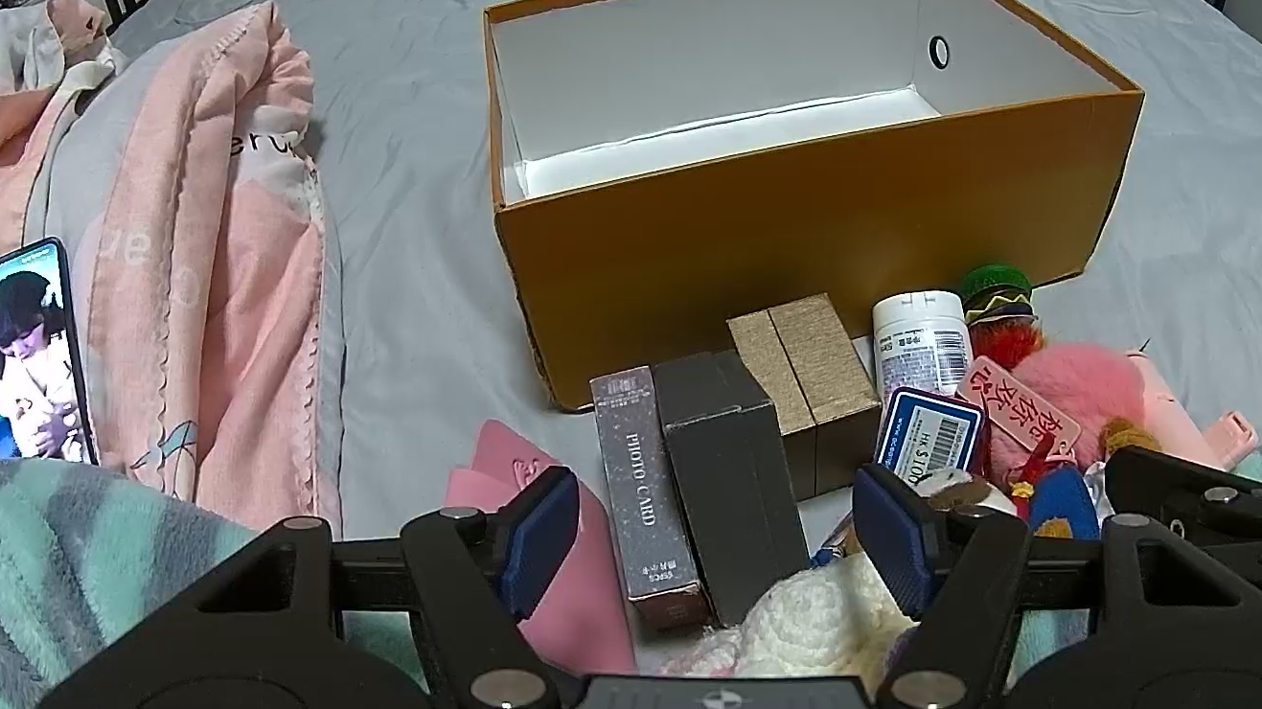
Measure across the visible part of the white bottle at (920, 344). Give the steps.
Real span ≈ 4.4 cm
Opposite edges: (873, 349), (968, 340)
Apparent span = √((968 - 873)² + (349 - 340)²) = 95 px
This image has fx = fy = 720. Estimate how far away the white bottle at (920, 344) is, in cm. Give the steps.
Depth = focal length · real span / apparent span = 720 · 4.4 / 95 = 33.3 cm
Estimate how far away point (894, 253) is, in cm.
31.5
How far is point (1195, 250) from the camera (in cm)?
39.2
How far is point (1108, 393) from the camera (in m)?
0.254
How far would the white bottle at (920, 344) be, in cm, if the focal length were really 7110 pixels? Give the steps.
Depth = focal length · real span / apparent span = 7110 · 4.4 / 95 = 329.3 cm
